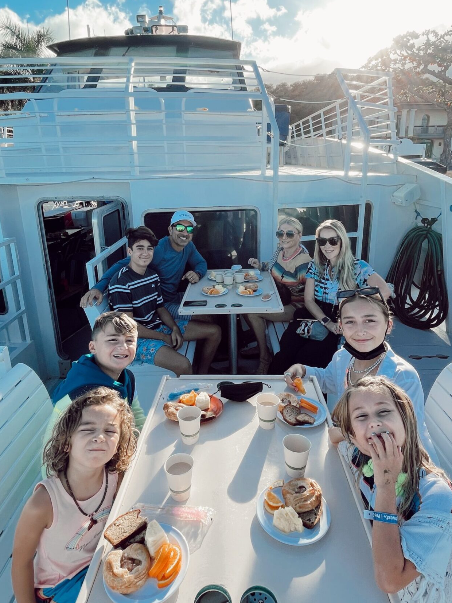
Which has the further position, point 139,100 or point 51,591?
point 139,100

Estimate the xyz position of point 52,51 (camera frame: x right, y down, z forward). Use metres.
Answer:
(-3.43, -4.97, 7.49)

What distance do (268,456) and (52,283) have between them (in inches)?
160

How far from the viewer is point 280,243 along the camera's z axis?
13.9ft

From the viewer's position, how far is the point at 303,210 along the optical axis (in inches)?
204

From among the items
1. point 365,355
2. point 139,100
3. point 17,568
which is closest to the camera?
point 17,568

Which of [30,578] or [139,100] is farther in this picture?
[139,100]

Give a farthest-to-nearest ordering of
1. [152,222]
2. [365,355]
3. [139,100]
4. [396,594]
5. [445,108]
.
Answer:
[445,108] → [139,100] → [152,222] → [365,355] → [396,594]

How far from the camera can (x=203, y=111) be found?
4.41 meters

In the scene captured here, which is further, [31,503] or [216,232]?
[216,232]

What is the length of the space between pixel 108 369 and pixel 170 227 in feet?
7.58

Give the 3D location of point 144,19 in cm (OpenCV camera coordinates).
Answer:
(-154, -534, 706)

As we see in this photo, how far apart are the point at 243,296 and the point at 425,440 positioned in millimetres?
2273

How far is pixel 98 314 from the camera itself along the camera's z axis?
3686 millimetres

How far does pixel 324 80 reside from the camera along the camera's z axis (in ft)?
121

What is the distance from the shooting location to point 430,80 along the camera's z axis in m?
24.3

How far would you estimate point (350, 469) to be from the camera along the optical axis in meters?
1.82

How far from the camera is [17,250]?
4.91m

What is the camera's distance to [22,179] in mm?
4536

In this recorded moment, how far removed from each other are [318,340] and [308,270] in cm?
70

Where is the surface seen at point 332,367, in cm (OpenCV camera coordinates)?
(67, 40, 249)

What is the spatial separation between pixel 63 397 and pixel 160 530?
2.72 feet

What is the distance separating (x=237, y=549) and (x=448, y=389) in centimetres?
165
